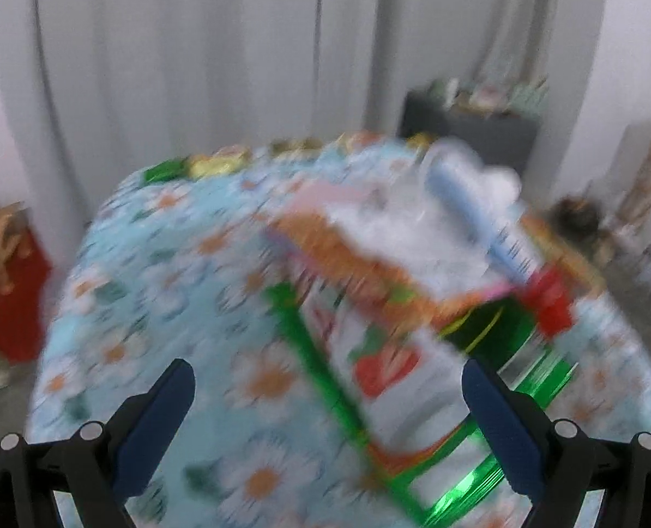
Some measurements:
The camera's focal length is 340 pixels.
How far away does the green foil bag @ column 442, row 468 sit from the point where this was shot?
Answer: 161 mm
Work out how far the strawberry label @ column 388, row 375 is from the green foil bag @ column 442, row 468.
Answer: 71 mm
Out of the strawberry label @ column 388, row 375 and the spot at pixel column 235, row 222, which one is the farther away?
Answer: the spot at pixel column 235, row 222
